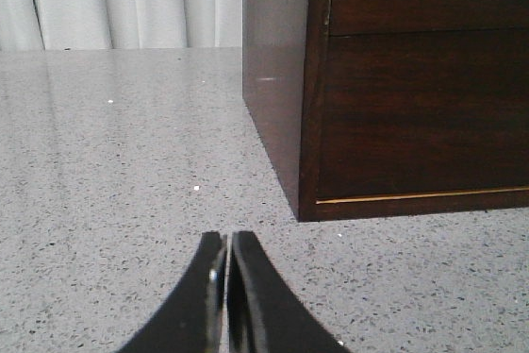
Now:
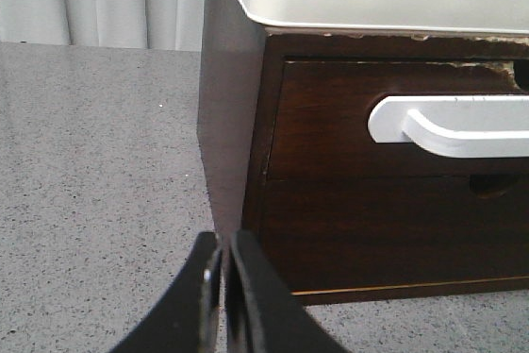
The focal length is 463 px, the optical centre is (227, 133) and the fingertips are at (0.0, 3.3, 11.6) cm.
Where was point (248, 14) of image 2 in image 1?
out of view
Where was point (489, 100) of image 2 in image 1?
out of view
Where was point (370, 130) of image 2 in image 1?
out of view
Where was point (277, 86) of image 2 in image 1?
out of view
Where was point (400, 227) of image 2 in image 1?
[493, 102]
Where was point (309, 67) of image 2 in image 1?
out of view
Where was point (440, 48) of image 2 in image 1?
out of view
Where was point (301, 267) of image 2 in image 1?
[377, 160]
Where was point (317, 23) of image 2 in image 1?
out of view
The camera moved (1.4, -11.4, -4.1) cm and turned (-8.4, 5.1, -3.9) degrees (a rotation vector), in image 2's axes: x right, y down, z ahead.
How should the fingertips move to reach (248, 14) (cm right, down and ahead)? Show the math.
Match in image 1: out of view, so can't triangulate
Estimated depth ≈ 25.2 cm
Right of the camera = (x - centre x) · depth / focal length = (248 - 227) · 25.2 / 463 = 1.1 cm
Down from the camera = (y - centre y) · depth / focal length = (14 - 133) · 25.2 / 463 = -6.5 cm
From the fingertips = (right, down, depth) - fingertips = (1.1, -6.5, 25.2) - (0.0, 3.3, 11.6) = (1.1, -9.8, 13.6) cm
Between the fingers? no
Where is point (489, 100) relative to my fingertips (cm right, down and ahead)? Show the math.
Match in image 1: out of view, so can't triangulate
Estimated depth ≈ 27.1 cm
Right of the camera ≈ 15.1 cm
Down from the camera ≈ -1.9 cm
From the fingertips = (right, down, depth) - fingertips = (15.1, -1.9, 27.1) - (0.0, 3.3, 11.6) = (15.1, -5.2, 15.5) cm
Between the fingers? no
